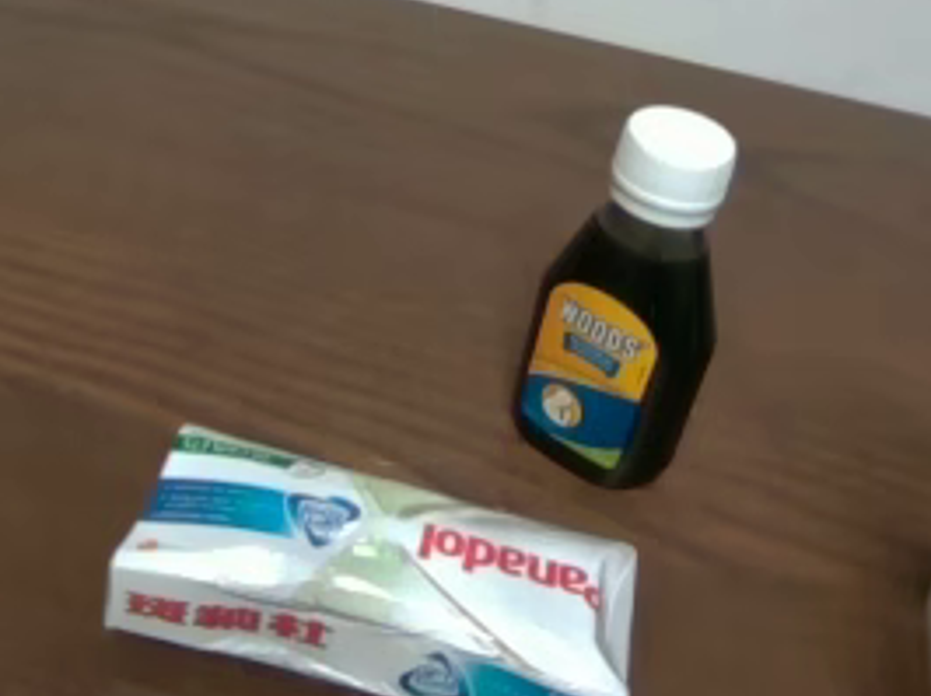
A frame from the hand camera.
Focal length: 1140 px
[request] In physical terms, which is narrower: the small dark bottle or the white cap at pixel 666,173?
[reply] The white cap
[request] The white cap at pixel 666,173 won't move. To reach it, does the small dark bottle go up or down in the image?
[reply] Up
[request] Which direction must the white cap at pixel 666,173 be moved, horizontally, to be centred in the photograph?
[reply] Left
